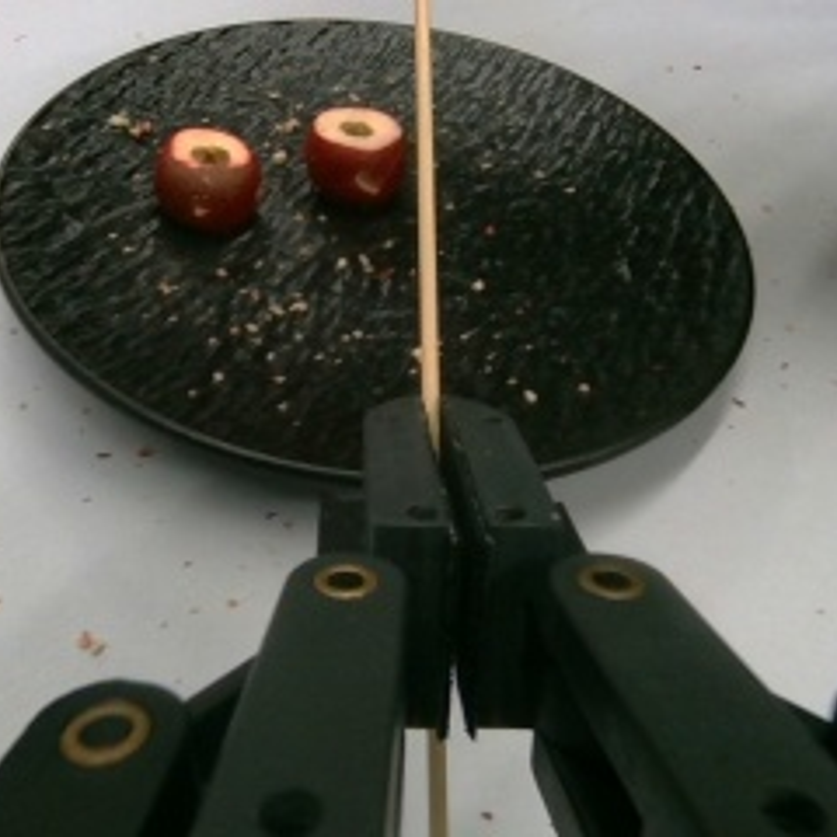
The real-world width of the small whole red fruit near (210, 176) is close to 0.028m.
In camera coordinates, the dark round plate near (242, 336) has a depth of 0.186m.
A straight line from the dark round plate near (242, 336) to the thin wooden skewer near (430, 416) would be 0.090m long.
